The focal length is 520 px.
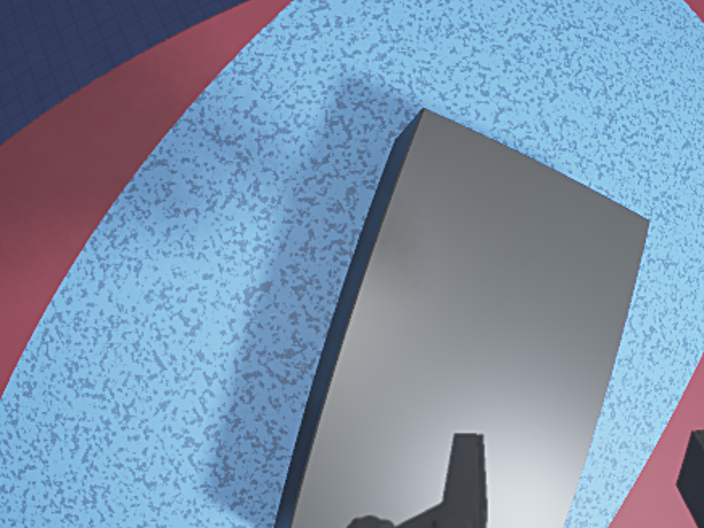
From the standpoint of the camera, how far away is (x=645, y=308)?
10.22 inches

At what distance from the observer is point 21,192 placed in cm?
21.2

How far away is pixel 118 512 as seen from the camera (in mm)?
209

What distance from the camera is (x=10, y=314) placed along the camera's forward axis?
208 millimetres

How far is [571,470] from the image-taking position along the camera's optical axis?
195 millimetres

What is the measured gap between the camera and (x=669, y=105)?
0.273 meters

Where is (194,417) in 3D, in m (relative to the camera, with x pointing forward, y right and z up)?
(0.219, -0.073, -0.066)

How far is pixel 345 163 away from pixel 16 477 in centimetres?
22.1

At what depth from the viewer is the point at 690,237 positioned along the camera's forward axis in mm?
269

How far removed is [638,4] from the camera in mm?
275

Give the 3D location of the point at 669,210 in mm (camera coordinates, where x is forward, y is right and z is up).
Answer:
(267, 189, 36)
